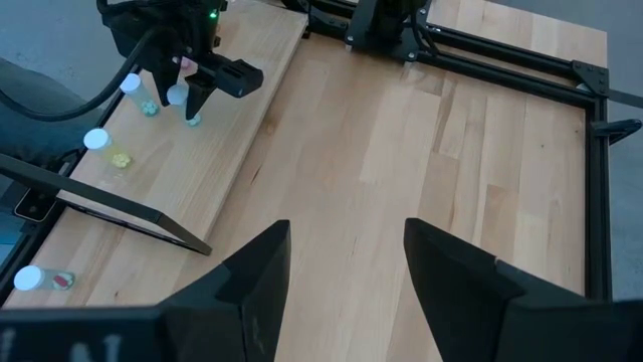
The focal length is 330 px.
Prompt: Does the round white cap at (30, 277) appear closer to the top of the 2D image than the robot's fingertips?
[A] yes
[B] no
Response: [B]

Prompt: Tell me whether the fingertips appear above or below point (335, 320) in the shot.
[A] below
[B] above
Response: [B]

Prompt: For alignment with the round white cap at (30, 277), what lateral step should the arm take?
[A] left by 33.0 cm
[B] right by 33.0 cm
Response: [A]

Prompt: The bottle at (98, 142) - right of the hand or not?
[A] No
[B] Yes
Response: [A]

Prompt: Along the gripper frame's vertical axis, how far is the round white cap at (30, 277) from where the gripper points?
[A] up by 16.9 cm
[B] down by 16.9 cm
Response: [B]

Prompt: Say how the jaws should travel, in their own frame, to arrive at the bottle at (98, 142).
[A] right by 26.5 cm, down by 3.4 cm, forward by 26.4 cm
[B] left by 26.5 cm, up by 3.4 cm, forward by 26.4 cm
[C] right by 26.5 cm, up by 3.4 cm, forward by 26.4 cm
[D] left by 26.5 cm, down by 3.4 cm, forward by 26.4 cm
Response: [D]

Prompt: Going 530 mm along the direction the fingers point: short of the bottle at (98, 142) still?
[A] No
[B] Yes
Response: [A]

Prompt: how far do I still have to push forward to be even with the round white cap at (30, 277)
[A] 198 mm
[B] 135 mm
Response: [A]

